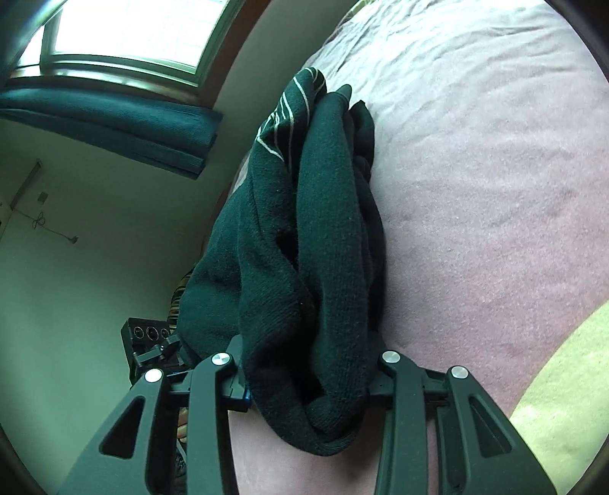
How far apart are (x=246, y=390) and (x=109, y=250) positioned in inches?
57.06

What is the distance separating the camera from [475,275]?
0.076 meters

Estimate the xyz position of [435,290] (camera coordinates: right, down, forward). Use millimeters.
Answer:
(57, 16, 92)

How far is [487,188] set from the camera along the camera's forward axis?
0.256 ft

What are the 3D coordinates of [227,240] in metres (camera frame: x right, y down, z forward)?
(-0.049, -0.008, 0.138)

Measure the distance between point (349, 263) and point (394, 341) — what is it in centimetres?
5.2

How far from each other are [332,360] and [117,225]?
4.981ft

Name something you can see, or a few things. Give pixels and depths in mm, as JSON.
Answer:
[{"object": "bedspread", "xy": [495, 190], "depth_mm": 74}]

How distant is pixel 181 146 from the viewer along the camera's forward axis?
0.671 metres

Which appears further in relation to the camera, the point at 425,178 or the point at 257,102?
the point at 257,102

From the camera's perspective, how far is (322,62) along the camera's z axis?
1.166 feet

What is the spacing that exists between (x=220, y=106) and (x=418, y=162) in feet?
2.606

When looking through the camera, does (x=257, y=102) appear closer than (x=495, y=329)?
No

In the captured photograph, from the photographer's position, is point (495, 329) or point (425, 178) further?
point (425, 178)

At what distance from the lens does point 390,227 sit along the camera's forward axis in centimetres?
12.6

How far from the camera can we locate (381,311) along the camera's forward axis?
0.115 m

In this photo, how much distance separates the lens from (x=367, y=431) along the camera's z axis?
89 millimetres

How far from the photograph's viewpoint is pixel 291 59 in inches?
21.21
